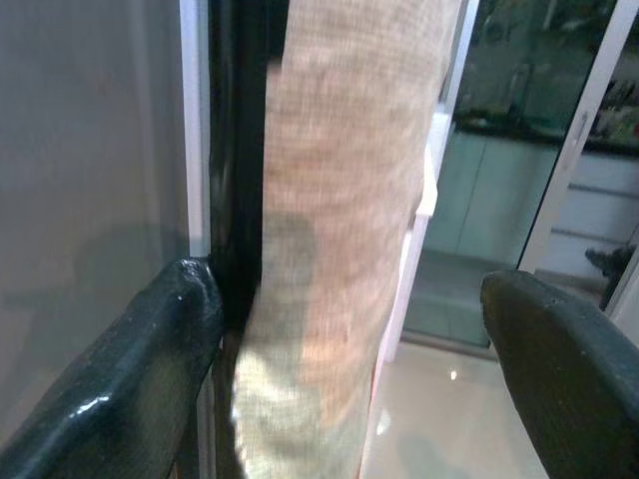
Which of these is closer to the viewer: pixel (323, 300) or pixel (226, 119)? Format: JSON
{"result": "pixel (226, 119)"}
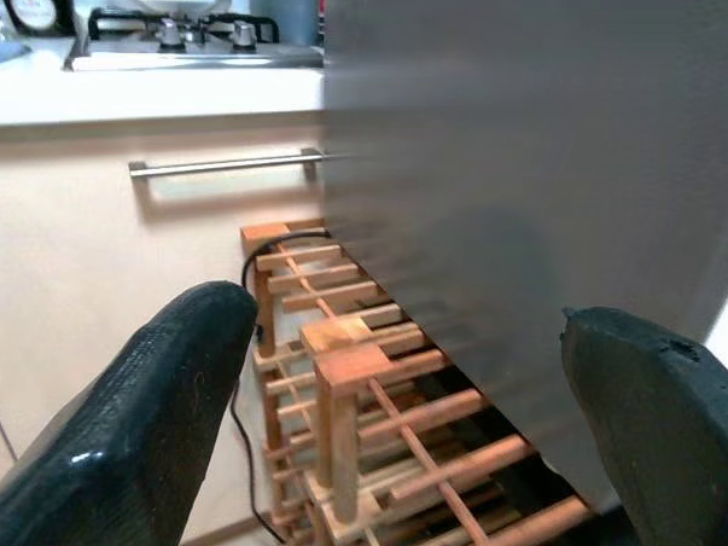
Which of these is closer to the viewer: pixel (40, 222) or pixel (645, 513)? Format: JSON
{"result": "pixel (645, 513)"}
